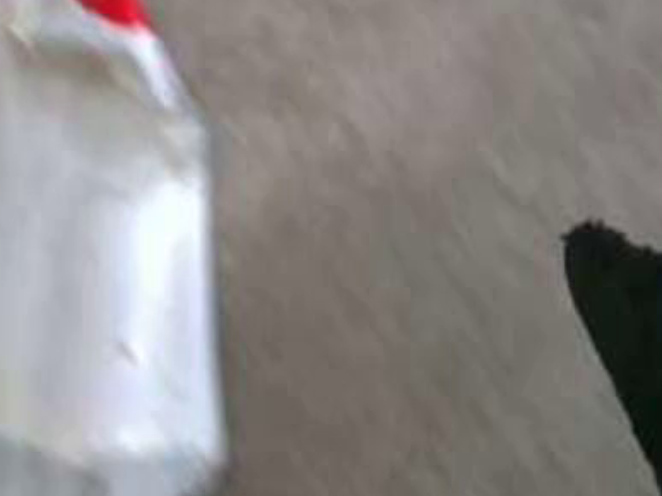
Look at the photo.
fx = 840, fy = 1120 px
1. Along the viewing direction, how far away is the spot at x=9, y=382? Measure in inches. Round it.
5in
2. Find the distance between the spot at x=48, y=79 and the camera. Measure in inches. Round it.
6in
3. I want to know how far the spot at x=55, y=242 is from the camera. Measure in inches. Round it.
6in
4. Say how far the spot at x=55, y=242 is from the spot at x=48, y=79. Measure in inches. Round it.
1in
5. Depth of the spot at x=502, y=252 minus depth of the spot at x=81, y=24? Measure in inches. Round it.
1in
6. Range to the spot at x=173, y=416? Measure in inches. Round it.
7in
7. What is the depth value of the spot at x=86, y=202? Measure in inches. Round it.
7in
